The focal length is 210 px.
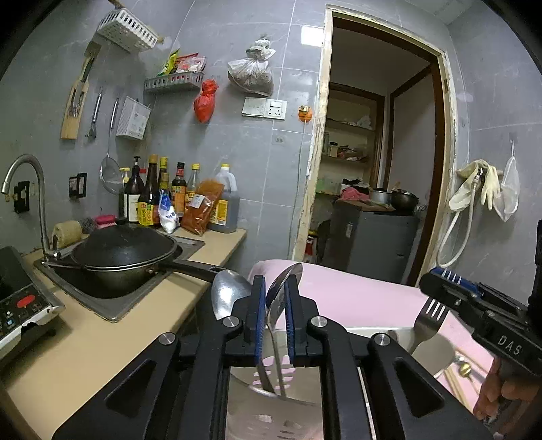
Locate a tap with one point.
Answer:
(40, 186)

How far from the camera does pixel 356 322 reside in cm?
32.8

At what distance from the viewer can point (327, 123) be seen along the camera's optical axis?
190.8 centimetres

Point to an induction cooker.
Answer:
[17,305]

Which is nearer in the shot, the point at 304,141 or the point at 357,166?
the point at 304,141

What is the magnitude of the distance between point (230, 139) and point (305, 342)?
82.3cm

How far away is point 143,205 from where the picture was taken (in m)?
0.62

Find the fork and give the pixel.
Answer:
(429, 322)

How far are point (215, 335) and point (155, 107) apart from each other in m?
1.04

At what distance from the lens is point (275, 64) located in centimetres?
67.8

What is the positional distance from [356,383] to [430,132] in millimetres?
1626

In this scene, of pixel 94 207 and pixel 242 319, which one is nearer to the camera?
pixel 242 319

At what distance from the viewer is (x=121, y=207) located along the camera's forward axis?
2.173 feet

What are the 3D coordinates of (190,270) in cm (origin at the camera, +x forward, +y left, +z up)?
(35.2, 14.7, -7.6)

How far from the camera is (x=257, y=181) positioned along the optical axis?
0.80 m

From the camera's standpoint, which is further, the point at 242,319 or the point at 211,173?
the point at 211,173

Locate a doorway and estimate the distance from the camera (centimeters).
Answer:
[373,169], 188.1 centimeters

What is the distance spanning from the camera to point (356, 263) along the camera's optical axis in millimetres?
1228

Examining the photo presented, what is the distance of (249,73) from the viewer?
0.61 m

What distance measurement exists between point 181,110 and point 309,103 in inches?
21.66

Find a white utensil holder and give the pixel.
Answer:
[268, 416]

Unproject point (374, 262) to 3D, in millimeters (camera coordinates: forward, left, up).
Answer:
(1226, -665, -223)

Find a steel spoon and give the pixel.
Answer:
(279, 287)
